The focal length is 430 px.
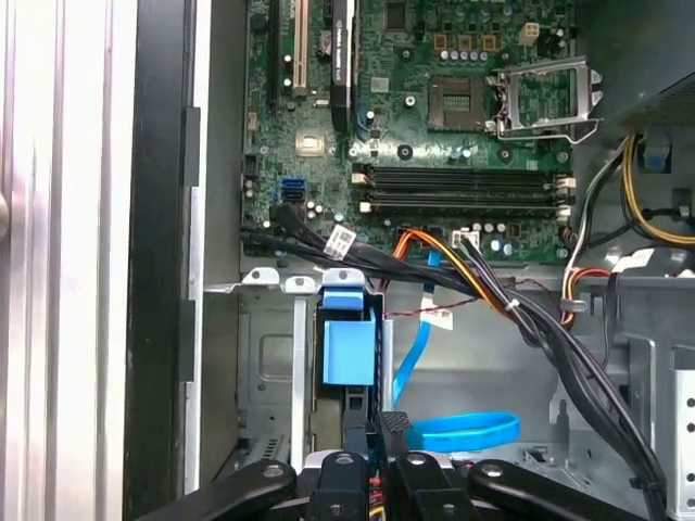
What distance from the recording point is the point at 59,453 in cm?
33.5

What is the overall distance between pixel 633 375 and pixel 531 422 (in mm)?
81

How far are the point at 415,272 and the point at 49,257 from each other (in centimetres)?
28.8

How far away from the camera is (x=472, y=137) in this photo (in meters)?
0.32

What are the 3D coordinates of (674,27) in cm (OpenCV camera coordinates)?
(17.8, -12.8, 23.0)

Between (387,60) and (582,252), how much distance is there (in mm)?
203

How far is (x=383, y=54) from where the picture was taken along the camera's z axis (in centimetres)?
32.3

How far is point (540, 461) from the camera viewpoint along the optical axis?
316mm

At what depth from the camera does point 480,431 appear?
0.619ft

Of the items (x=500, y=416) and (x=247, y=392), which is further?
(x=247, y=392)

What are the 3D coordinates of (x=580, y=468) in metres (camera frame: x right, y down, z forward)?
(0.168, 0.144, 0.303)

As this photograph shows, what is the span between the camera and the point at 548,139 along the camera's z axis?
0.31m

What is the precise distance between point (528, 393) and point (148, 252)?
0.969ft

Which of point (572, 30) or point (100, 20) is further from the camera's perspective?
point (100, 20)

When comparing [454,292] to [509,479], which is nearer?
[509,479]

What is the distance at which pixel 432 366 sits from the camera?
33.5 cm

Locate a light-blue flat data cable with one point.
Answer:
(467,431)

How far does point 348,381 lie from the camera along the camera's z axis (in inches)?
6.97
